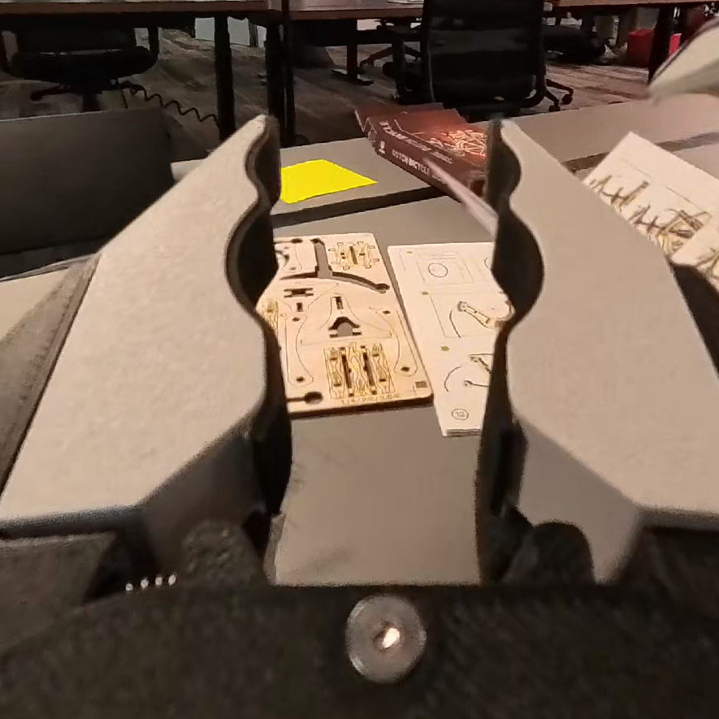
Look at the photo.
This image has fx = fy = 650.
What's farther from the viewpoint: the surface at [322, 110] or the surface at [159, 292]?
Probably the surface at [322, 110].
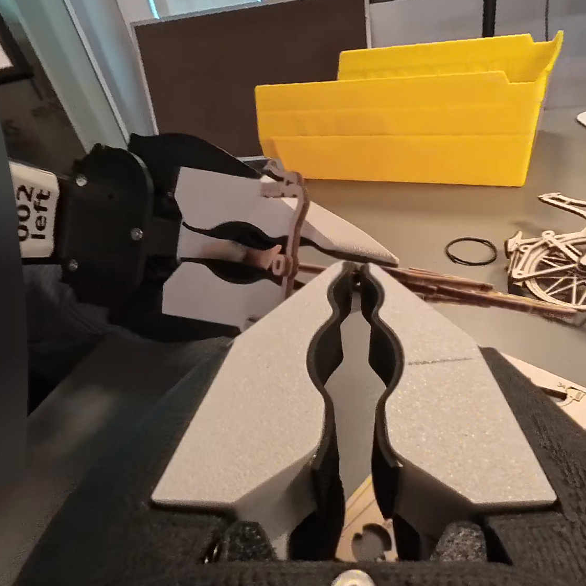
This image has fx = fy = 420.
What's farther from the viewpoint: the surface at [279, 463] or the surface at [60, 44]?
Probably the surface at [60, 44].
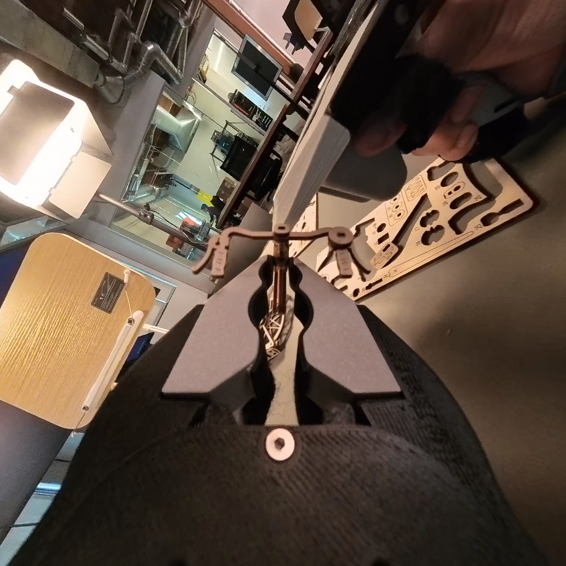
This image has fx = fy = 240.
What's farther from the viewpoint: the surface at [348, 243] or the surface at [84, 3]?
Probably the surface at [84, 3].
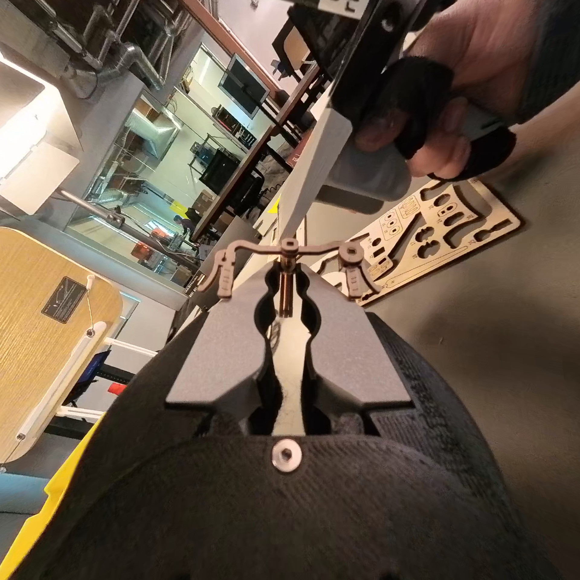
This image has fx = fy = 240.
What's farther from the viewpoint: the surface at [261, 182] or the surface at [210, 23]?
Probably the surface at [210, 23].
